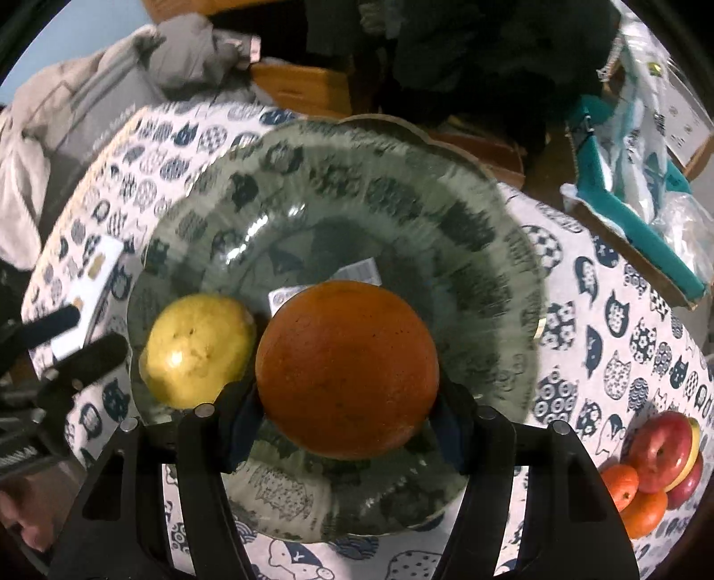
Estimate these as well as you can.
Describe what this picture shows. A black gripper holds a round orange fruit above a clear scalloped bowl with a yellow fruit in it, on a cloth printed with cats, with more fruit at the right.
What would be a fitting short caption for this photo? Gripper holding a round orange fruit
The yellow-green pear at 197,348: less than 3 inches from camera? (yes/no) No
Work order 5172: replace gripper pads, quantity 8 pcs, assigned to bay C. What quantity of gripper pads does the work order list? 8 pcs
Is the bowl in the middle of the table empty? No, there is a yellow fruit in it.
